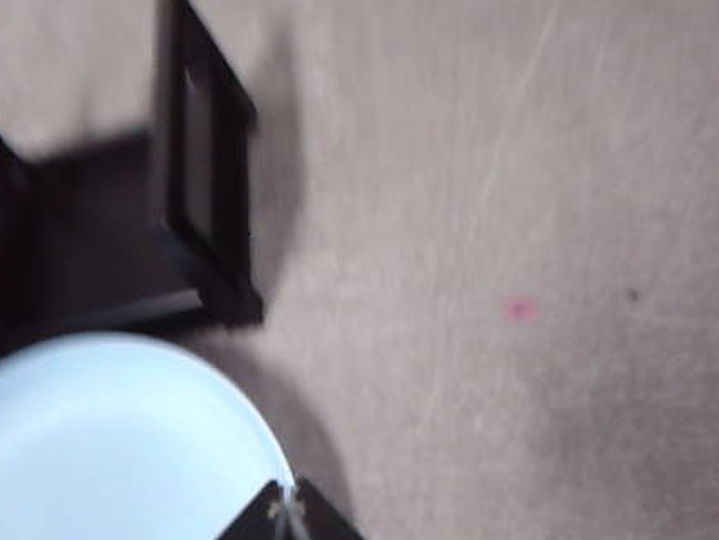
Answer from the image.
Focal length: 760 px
* **the blue plate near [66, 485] left-right relation to gripper:** Left.
* **the blue plate along-axis offset from the gripper tips:** 0.16 m.
